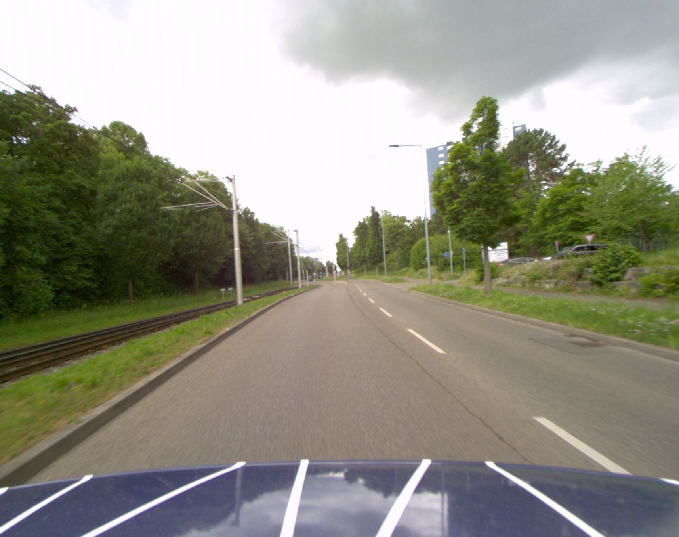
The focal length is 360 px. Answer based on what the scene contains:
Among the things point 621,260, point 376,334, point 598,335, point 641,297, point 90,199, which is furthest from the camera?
point 90,199

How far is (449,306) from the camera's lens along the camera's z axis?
16958 millimetres

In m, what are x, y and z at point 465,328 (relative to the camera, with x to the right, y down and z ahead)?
(3.54, 1.74, 10.79)

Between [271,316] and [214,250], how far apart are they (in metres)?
21.4

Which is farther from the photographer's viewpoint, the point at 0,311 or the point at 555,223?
the point at 555,223

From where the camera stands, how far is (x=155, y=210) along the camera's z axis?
23.1m

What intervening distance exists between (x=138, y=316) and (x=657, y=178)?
42.8 metres

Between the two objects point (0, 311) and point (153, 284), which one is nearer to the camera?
point (0, 311)

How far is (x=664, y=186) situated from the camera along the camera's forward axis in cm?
3697

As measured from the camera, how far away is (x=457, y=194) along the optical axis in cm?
1511

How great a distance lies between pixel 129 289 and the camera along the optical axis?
91.5 ft

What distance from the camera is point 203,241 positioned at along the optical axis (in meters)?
32.0

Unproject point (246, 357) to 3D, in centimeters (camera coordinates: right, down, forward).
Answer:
(-198, 185, 728)

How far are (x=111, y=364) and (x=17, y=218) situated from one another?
60.3 feet

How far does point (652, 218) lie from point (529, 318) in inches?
1451

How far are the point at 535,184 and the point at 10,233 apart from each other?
173ft

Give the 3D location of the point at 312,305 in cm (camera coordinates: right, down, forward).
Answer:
(-158, 202, 1945)

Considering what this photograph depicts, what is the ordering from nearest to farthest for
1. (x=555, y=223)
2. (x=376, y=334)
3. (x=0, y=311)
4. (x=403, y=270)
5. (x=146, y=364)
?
(x=146, y=364) < (x=376, y=334) < (x=0, y=311) < (x=555, y=223) < (x=403, y=270)

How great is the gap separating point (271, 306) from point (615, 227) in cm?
3658

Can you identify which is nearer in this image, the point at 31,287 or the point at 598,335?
the point at 598,335

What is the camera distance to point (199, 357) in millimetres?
6925

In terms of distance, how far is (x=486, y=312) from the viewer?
12980 mm

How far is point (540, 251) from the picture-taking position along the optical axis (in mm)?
48476
